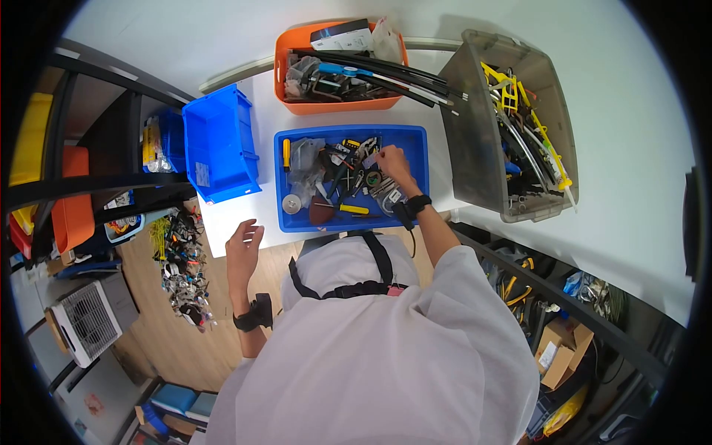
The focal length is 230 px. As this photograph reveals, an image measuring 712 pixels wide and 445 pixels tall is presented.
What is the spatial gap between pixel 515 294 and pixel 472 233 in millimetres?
536

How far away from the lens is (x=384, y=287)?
0.44 meters

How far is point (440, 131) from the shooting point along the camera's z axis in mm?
678

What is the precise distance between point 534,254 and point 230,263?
1.28 metres

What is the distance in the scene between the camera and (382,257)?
492 millimetres

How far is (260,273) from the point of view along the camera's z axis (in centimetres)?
150.5

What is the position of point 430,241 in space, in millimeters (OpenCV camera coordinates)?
(162, 35, 463)

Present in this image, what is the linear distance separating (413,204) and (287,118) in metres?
0.46

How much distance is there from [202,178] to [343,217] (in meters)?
0.47

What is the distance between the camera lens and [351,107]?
58.5 cm

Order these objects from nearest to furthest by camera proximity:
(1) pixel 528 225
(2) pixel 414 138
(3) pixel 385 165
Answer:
(3) pixel 385 165 < (2) pixel 414 138 < (1) pixel 528 225

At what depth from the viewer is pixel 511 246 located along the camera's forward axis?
0.95 meters

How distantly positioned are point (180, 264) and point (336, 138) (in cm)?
154.0

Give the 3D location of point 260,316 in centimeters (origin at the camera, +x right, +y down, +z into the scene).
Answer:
(-17.9, 17.7, 39.0)

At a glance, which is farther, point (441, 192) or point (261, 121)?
point (441, 192)

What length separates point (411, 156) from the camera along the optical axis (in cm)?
65.9

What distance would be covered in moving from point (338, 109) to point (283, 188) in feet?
0.91

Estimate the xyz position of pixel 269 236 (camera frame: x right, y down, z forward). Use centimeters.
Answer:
(-27.2, 4.0, 70.6)

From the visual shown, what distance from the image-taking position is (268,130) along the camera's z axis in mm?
642

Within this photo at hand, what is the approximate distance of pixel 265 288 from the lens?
1.52 m

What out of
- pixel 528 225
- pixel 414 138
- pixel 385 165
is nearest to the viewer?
pixel 385 165

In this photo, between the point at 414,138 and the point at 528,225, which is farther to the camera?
the point at 528,225
